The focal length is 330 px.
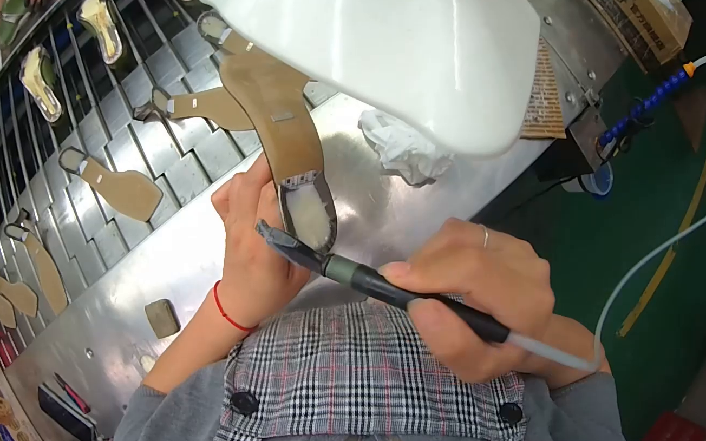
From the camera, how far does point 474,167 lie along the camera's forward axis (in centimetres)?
44.0

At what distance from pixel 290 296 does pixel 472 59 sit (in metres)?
0.207

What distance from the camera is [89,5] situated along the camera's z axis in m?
0.410

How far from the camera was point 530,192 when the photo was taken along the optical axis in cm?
74.3

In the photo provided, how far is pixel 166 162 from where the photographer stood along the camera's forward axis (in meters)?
0.474

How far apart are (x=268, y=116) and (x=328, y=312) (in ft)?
0.574

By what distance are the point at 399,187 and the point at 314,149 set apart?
0.232 m

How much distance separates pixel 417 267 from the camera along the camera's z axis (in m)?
0.151

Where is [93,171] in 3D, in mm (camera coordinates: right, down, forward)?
(-462, -82, 459)

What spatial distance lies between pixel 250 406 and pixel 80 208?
541mm

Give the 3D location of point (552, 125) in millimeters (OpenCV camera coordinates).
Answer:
(313, -138, 432)

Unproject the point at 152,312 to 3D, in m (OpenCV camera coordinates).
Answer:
(-0.291, 0.143, 0.414)

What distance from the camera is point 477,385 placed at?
0.208m

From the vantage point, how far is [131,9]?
2.330 ft

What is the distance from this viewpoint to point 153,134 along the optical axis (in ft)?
1.556

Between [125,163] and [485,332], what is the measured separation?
581 millimetres

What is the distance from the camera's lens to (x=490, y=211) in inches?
32.09
